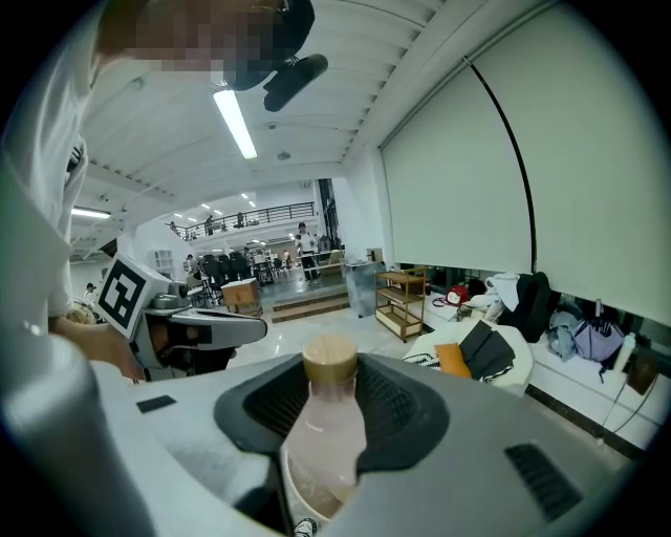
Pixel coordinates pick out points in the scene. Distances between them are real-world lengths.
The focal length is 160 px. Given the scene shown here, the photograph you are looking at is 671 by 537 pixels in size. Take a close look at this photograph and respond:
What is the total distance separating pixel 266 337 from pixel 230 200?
13.552 feet

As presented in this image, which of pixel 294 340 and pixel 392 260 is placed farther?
pixel 392 260

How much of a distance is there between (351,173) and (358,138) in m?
0.697

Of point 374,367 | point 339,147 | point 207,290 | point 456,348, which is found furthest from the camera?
point 207,290

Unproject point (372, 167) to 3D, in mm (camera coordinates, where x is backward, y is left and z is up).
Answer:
(-2066, -546, 1582)

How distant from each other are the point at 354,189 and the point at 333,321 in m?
2.369

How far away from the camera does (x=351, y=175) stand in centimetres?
276.2

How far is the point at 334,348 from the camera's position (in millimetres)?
95

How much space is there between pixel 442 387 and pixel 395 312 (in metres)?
2.212

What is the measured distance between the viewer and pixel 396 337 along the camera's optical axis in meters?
1.653

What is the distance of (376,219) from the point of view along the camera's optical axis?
7.513 ft

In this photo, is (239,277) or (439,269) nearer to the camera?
(439,269)

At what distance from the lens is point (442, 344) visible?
0.946m

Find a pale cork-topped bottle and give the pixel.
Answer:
[327, 420]

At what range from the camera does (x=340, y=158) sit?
108.76 inches

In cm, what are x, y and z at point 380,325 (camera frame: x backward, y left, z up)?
(-197.7, -57.6, -67.7)

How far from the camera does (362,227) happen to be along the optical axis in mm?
2788

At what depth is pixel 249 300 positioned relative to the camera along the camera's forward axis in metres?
2.601
